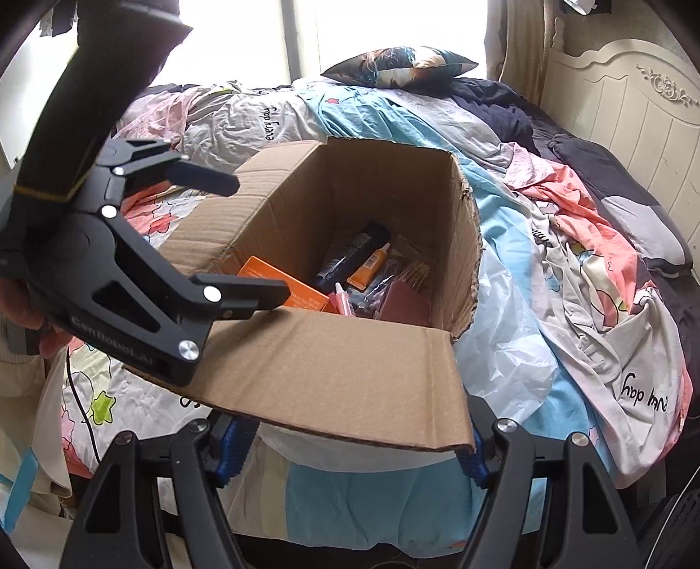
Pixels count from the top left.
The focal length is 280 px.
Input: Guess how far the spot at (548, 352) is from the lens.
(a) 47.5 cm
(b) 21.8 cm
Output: (b) 21.8 cm
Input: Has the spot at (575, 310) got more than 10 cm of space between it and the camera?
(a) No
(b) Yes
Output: (b) Yes
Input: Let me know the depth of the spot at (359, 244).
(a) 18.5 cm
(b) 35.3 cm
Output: (b) 35.3 cm
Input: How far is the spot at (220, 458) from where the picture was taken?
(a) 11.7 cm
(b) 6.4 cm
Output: (b) 6.4 cm
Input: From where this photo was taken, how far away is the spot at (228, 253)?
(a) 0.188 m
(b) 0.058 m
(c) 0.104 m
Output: (a) 0.188 m
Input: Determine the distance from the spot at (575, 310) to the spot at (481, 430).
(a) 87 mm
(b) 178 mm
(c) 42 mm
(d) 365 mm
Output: (d) 365 mm
